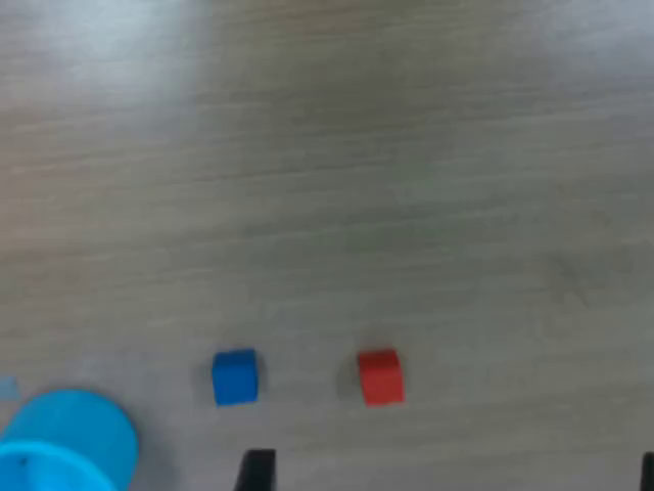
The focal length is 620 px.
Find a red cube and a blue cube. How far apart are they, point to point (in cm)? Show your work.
Red cube: at (380, 370), depth ≈ 39.3 cm
Blue cube: at (235, 375), depth ≈ 38.8 cm
Difference across the image ≈ 9.0 cm
Depth difference = 39.3 - 38.8 = 0.5 cm
Total distance = √(difference across the image² + depth difference²) = √(9.0² + 0.5²) = 9.0 cm
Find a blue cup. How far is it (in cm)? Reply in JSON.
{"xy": [72, 440], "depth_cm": 35.4}
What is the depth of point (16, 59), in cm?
35.4
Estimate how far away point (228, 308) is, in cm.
40.3
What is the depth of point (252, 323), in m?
0.407
